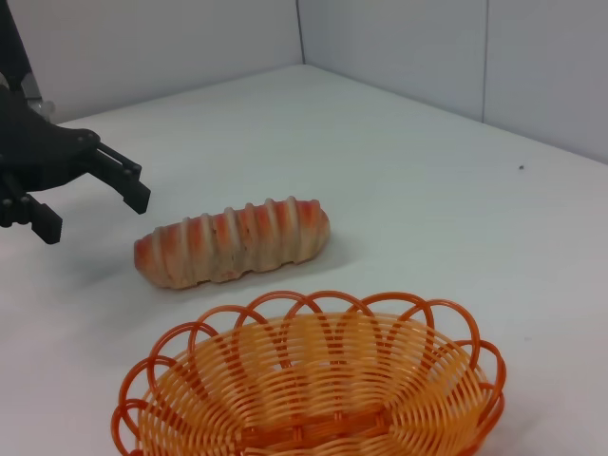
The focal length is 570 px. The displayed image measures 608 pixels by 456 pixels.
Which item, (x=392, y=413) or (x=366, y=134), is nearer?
(x=392, y=413)

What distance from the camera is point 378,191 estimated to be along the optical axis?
519 millimetres

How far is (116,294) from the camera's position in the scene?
0.42 metres

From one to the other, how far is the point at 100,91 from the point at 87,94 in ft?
0.06

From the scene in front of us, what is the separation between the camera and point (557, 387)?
0.30m

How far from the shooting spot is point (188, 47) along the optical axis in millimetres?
885

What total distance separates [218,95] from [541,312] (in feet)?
2.09

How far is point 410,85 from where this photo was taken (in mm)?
726

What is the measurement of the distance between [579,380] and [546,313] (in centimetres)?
5.6

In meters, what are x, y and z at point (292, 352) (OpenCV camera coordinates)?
(-0.010, 0.066, 0.308)

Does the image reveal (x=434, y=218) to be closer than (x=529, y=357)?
No

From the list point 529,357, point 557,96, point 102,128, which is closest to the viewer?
point 529,357

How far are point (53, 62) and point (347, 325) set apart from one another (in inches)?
27.21

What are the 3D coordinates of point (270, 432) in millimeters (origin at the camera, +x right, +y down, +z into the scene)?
(-20, 100, 284)

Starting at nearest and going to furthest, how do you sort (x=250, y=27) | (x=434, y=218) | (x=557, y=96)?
(x=434, y=218), (x=557, y=96), (x=250, y=27)

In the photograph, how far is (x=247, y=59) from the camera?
93.4 cm

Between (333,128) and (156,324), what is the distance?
36.7cm

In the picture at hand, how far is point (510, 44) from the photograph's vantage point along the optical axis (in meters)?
0.56

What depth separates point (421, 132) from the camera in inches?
24.88

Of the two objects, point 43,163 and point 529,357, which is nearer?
point 529,357

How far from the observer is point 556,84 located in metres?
0.53

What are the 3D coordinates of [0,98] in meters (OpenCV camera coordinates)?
(-0.198, -0.084, 0.371)

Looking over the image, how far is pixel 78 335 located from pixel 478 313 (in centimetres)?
26.0
